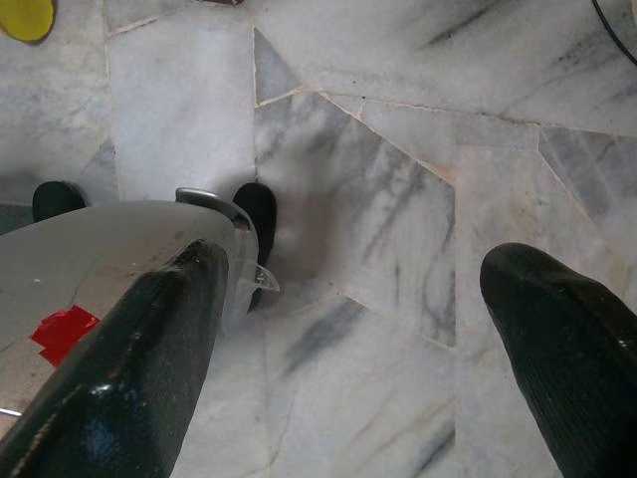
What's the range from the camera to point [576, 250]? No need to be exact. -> 67 cm
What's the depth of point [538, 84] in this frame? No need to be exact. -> 63 cm
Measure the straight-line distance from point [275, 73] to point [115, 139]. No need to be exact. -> 25 cm
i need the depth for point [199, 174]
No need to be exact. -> 60 cm
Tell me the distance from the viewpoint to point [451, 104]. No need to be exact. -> 62 cm
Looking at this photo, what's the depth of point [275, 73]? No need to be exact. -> 60 cm
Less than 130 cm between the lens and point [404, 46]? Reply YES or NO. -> YES
